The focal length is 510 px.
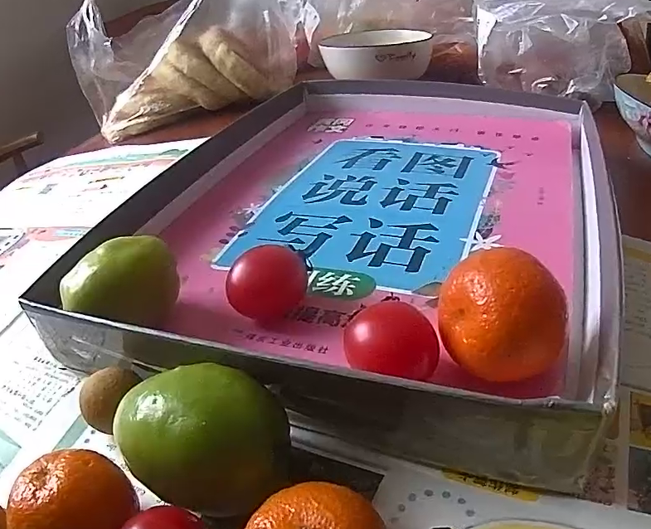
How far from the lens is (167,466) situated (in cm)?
12.1

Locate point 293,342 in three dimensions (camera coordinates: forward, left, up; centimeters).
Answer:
(18.5, 1.2, -2.9)

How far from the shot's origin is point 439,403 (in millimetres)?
122

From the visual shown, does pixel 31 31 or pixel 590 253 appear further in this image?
pixel 31 31

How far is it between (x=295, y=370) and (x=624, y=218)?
230mm

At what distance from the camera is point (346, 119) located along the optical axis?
0.394 m

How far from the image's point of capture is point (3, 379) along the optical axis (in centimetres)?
21.0

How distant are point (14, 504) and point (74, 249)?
0.134 meters

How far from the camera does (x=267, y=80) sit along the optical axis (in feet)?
1.649

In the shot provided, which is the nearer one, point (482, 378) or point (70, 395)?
point (482, 378)

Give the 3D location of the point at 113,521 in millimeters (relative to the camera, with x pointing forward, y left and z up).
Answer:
(117, 59, -67)

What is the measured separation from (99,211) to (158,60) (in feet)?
0.685

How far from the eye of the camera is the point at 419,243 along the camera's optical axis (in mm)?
232

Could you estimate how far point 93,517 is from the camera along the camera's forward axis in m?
0.113

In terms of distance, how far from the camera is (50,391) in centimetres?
19.8

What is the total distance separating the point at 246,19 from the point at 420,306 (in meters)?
0.417

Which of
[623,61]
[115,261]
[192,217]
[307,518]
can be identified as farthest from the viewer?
[623,61]

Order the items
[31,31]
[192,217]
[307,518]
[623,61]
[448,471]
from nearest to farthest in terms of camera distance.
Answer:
[307,518] < [448,471] < [192,217] < [623,61] < [31,31]

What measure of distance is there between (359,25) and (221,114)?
185mm

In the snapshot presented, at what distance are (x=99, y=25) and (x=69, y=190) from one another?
0.661 ft

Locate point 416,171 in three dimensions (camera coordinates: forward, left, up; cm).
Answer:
(30.1, -5.3, 5.8)

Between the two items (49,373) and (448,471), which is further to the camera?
(49,373)

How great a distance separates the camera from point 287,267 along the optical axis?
19.0 centimetres
